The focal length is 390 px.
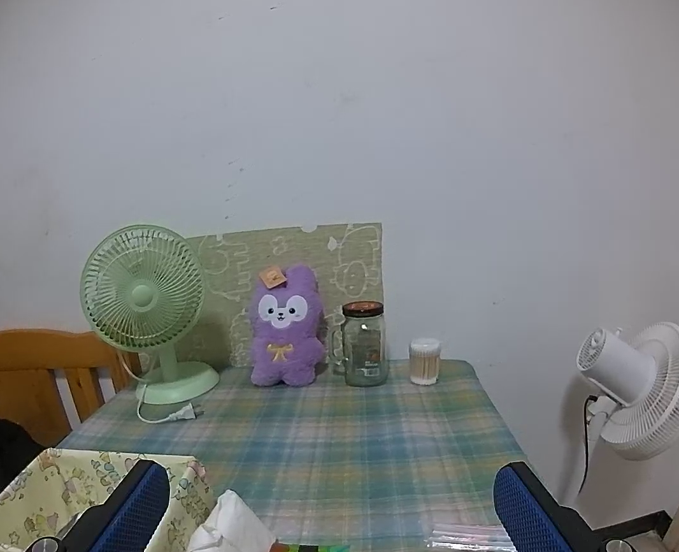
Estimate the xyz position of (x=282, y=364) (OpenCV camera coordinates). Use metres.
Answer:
(-0.101, 0.155, 0.678)

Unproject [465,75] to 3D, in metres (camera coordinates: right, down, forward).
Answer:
(0.253, -0.420, 0.701)

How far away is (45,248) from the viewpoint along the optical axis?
776 millimetres

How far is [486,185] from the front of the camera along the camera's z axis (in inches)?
28.79

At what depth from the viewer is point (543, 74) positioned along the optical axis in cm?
69.0

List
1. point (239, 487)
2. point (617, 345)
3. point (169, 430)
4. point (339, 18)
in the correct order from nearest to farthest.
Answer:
point (239, 487) < point (169, 430) < point (617, 345) < point (339, 18)

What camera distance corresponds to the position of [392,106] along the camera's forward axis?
0.718 meters

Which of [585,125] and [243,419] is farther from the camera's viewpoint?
[585,125]

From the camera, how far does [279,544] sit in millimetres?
287

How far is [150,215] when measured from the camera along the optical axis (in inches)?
30.01

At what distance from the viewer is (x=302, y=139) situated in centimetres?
73.3

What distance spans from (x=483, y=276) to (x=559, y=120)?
39.5 centimetres

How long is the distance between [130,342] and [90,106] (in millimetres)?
589

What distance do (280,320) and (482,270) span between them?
40.7cm

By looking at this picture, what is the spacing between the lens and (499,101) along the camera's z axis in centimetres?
70.6

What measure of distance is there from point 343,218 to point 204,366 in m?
0.401

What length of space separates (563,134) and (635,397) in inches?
21.63

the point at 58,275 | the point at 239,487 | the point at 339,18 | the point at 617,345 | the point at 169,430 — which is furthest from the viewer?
the point at 58,275

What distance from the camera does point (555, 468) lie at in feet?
2.645

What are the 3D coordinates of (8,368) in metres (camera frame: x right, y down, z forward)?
(-0.947, 0.206, 0.804)

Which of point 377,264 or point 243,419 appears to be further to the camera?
point 377,264

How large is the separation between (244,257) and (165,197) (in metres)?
0.217

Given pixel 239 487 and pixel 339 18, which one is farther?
pixel 339 18
